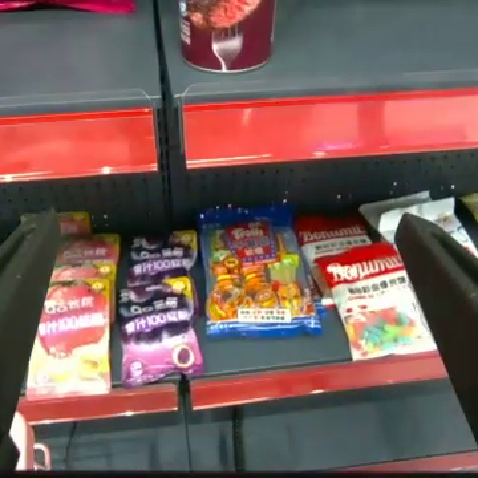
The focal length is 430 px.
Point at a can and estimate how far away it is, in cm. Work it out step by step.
Position in the image: (227, 25)
Edge pixels: (181, 36), (272, 36)
Apparent size = 272 - 181 = 91 px
Physical size: about 6.1 cm
Depth = focal length * physical size / apparent size = 430 * 6.1 / 91 = 28.8 cm
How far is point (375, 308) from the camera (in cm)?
60.8
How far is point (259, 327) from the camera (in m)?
0.59
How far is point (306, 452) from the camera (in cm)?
89.0
